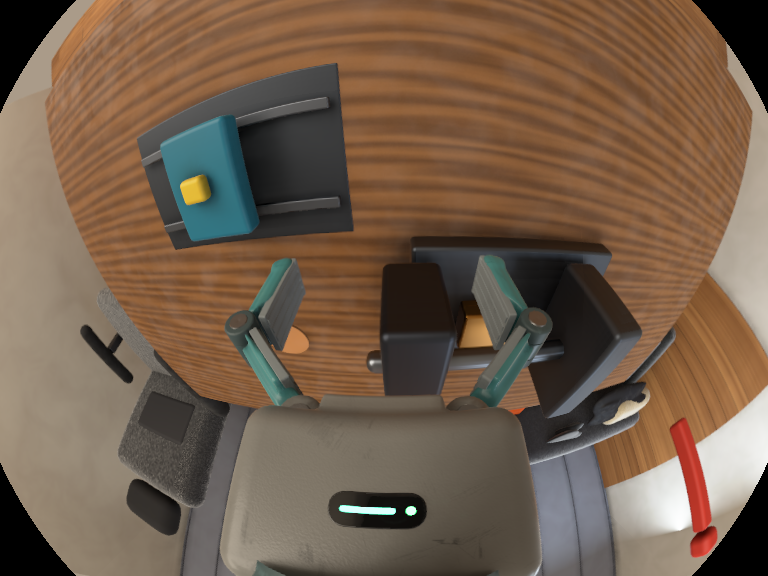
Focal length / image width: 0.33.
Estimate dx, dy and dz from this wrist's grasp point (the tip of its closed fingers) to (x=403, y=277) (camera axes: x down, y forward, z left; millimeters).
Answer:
(-2, 96, -16)

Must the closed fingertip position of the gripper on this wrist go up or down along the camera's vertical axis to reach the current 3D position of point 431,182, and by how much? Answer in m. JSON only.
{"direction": "up", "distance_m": 0.097}

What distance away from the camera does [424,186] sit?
0.238m

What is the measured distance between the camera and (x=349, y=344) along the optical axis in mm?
403

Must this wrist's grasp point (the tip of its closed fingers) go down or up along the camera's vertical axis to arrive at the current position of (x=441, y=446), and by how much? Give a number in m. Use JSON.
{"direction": "down", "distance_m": 0.042}

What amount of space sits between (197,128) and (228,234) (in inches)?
4.42

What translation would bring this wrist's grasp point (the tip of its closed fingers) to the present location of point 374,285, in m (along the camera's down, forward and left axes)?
(0.005, 0.186, 0.014)

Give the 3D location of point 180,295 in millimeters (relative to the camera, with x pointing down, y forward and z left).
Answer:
(13, 347, 357)

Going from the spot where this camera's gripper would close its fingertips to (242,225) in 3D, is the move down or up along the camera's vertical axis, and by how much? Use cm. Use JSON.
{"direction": "up", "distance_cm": 5.3}

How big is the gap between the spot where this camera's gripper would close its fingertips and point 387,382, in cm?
12.7

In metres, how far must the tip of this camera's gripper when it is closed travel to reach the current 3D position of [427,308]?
0.076

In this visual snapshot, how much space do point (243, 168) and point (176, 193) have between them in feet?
0.273

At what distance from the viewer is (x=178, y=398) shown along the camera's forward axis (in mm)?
933

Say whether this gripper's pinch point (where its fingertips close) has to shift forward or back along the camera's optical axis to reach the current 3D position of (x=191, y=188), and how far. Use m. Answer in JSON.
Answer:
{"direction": "forward", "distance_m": 0.036}

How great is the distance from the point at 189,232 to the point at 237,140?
0.380 ft

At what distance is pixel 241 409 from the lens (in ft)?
8.483

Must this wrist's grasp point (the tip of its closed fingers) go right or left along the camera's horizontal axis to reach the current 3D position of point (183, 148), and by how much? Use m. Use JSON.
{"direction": "left", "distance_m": 0.188}

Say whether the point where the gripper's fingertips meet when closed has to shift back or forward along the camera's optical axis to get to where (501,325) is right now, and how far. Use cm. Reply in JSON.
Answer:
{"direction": "back", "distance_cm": 3.7}

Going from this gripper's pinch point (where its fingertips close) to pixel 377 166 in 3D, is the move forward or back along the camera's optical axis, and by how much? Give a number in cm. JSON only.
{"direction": "forward", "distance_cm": 9.0}

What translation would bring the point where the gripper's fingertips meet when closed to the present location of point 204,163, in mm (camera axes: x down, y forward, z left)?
(-106, 35, 166)
